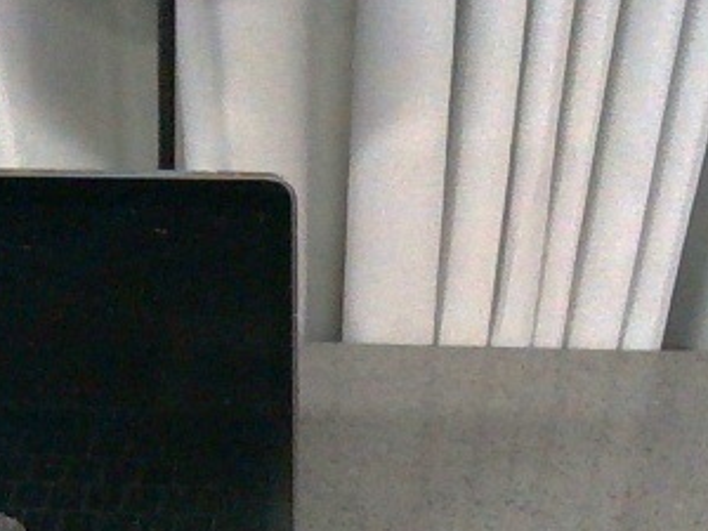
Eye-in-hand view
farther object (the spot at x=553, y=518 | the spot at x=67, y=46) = spot at x=67, y=46
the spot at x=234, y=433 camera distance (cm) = 36.9
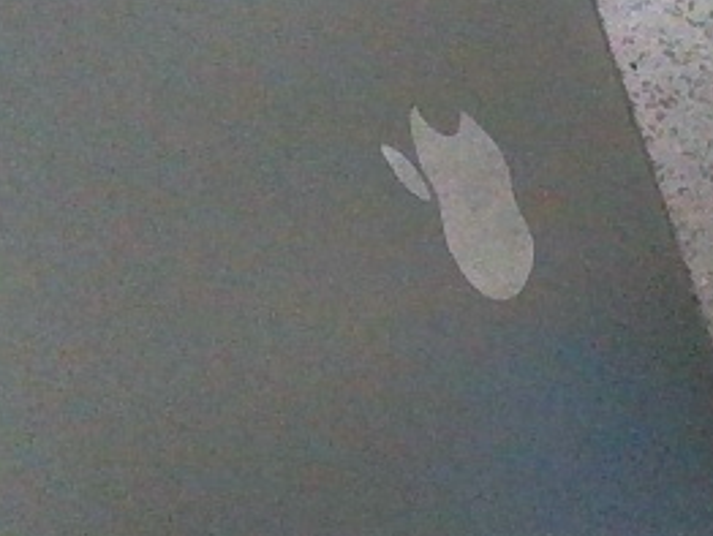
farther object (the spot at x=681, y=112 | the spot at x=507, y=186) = spot at x=681, y=112
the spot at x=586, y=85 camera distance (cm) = 25.4
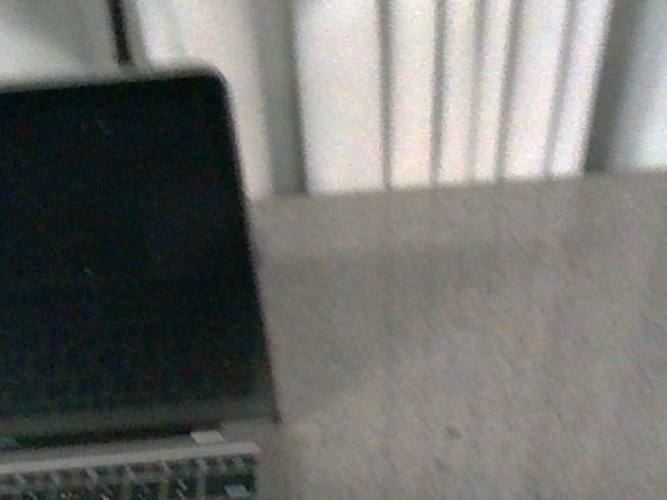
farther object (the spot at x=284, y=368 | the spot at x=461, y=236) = spot at x=461, y=236
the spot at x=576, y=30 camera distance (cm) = 54.2
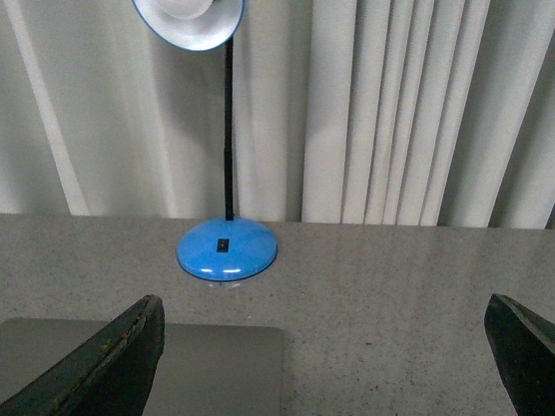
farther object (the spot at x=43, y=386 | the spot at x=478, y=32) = spot at x=478, y=32
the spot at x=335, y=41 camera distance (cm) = 48.6
